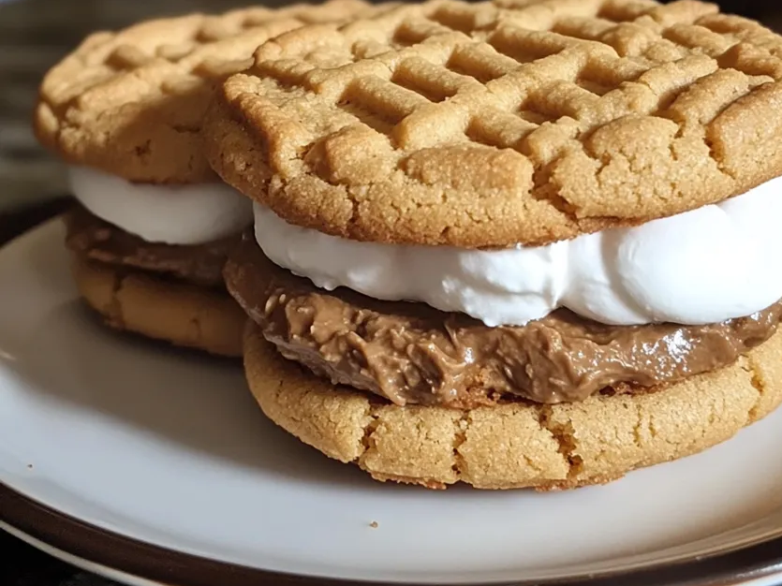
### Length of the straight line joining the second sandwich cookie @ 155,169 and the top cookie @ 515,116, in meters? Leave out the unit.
0.057

